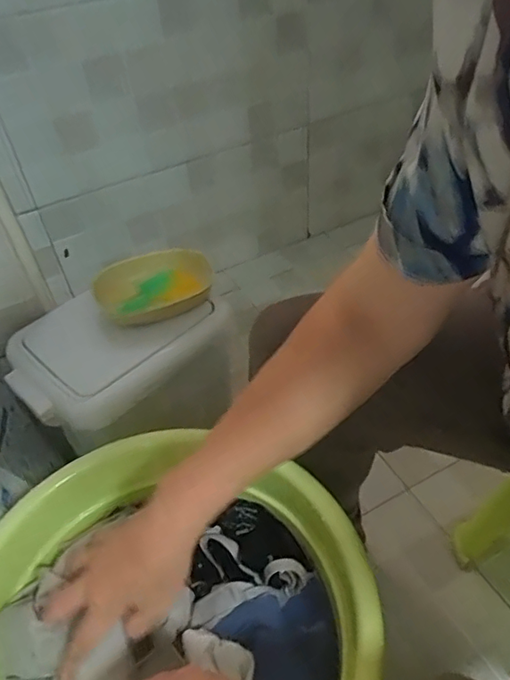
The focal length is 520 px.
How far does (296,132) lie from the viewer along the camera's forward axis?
3.933ft

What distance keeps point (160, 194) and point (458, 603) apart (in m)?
0.922

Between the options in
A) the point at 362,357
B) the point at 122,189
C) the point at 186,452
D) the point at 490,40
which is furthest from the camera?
the point at 122,189

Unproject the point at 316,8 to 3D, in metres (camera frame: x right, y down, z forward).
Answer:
(0.122, -0.654, 1.032)

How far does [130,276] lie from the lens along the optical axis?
2.246 feet

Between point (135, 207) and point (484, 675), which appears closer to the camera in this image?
point (484, 675)

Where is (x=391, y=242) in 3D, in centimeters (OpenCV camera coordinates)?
(8.9, -6.4, 34.2)

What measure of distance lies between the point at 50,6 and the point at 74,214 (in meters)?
0.348

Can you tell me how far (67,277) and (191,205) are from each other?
12.33 inches

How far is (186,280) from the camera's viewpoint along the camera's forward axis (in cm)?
67.0

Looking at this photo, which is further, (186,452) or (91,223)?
(91,223)

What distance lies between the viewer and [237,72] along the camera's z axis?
3.459ft

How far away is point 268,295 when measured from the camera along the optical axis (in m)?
1.268

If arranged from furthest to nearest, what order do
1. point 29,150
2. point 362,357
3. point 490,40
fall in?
point 29,150 > point 362,357 > point 490,40

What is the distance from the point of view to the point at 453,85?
258 mm

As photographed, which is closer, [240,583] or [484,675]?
[240,583]

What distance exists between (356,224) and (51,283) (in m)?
0.765

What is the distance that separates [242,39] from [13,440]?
0.845 meters

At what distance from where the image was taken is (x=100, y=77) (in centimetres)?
94.8

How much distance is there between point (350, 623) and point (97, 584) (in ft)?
0.668

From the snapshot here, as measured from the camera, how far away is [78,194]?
1.018 meters

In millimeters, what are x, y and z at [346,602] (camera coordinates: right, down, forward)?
(75, 217, 431)

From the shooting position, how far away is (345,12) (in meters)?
1.072
